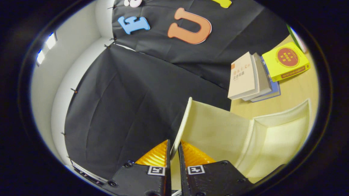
Is the black cloth wall @ <125, 101> more distant from the camera than 2000 millimetres? Format: JSON -> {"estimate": false}
Is the point at <149, 83> more distant from the camera than 2000 millimetres? Format: JSON -> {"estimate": false}
Is the point at <201, 45> more distant from the camera than 300 millimetres? Format: JSON -> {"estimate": true}
